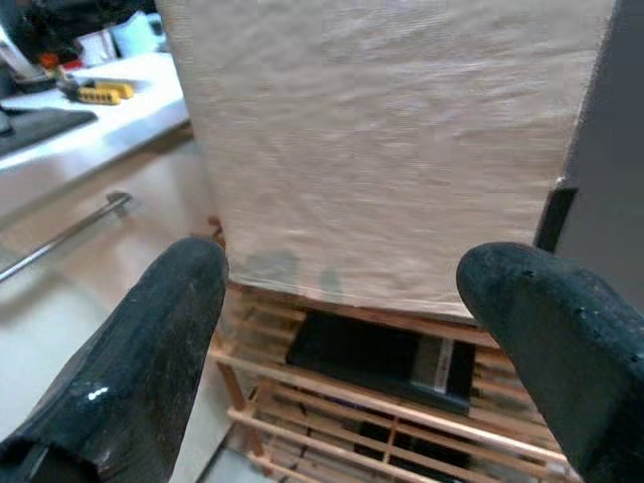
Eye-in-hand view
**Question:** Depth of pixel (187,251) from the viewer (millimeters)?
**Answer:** 86 millimeters.

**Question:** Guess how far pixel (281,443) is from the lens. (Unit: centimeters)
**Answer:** The camera is 85.3 centimeters from pixel (281,443).

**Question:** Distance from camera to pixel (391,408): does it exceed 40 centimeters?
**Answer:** yes

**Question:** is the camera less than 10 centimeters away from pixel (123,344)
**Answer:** yes

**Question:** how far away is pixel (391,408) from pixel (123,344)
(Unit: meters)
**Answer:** Looks like 0.499 meters.

